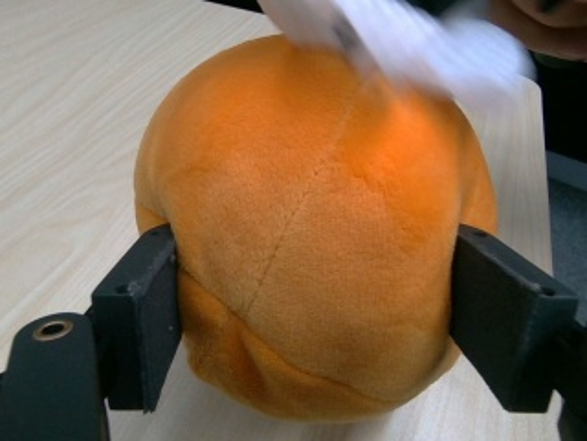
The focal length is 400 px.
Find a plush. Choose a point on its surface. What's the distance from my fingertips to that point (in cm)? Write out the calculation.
Where the fingertips would meet: at (310, 247), depth ~ 11.4 cm
Plush: at (312, 179), depth ~ 7.6 cm
Forward = object depth - fingertip depth = 7.6 - 11.4 = -3.8 cm
Right of the fingertips ~ -0.3 cm
Down from the fingertips ~ -1.5 cm
Distance = sqrt(forward**2 + right**2 + down**2) = sqrt((-3.8)**2 + (-0.3)**2 + (-1.5)**2) = 4.1 cm
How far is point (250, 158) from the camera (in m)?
0.078
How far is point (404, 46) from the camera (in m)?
0.078
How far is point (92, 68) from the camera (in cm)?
32.6
